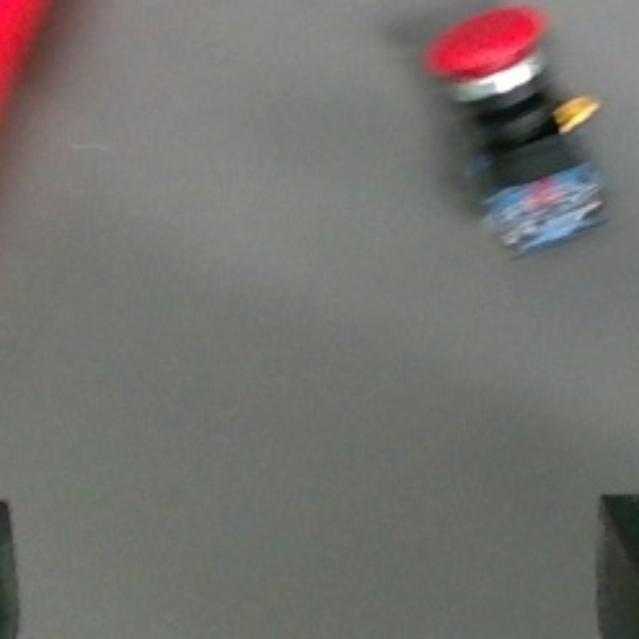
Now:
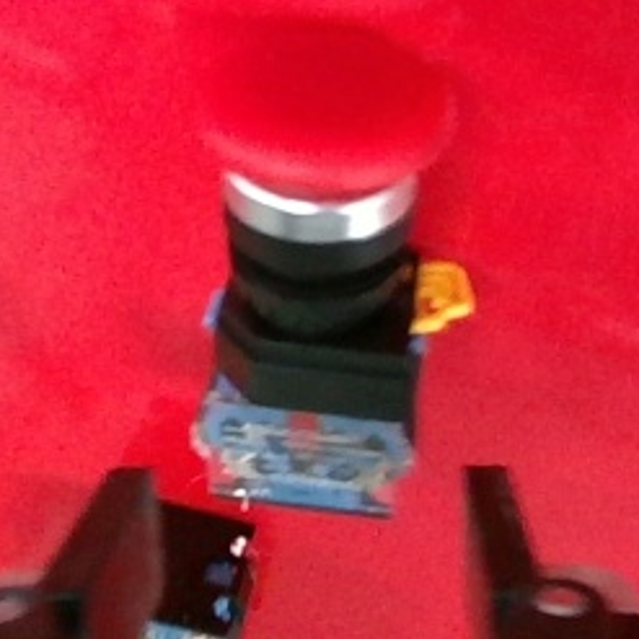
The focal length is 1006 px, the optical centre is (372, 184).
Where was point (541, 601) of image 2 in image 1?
on the gripper
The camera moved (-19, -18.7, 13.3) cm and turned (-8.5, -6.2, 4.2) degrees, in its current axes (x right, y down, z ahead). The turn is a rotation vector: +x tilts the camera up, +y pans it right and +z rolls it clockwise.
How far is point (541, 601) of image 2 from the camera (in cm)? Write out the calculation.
In image 1: it moves with the camera, so can't triangulate
Depth ≈ 11.6 cm
